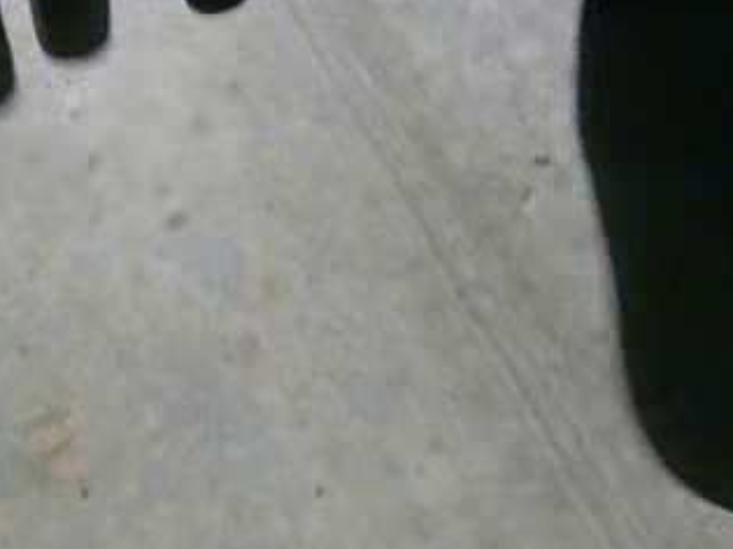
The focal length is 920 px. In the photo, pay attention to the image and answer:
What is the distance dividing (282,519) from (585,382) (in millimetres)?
186

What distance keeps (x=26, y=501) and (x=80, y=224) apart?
0.16m

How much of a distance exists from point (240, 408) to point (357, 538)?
92 mm

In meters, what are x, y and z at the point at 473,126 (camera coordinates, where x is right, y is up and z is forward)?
(0.061, 0.087, 0.567)

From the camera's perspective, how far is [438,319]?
0.52 metres

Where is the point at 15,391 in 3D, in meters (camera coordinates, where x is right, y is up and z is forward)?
(-0.187, -0.062, 0.465)

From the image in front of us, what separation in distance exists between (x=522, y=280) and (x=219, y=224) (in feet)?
0.57

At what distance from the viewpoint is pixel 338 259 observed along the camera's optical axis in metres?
0.52

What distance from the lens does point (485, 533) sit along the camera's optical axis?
0.49m

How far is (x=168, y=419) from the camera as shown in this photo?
0.48m

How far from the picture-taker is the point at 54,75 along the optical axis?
529 millimetres

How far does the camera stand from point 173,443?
47.2 centimetres

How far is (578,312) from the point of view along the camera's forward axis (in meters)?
0.54

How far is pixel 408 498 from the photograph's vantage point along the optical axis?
19.11 inches

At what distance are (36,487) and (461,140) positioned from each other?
12.39 inches

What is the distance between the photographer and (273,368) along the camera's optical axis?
1.626 ft

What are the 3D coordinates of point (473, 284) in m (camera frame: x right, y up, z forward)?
(0.059, -0.007, 0.533)

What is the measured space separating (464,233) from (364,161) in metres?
0.07
